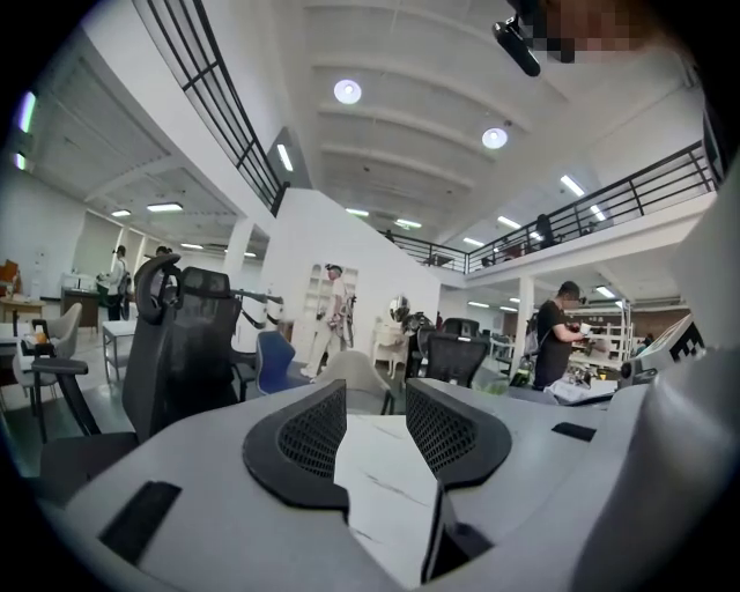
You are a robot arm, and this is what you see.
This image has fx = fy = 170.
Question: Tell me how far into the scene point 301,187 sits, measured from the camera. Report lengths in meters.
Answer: 4.969 m

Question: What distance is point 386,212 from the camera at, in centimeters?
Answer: 717.0 cm

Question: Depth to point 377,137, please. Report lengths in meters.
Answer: 3.984 m

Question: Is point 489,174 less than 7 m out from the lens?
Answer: yep

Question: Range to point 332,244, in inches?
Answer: 132.9 in

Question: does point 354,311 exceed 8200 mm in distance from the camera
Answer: nope

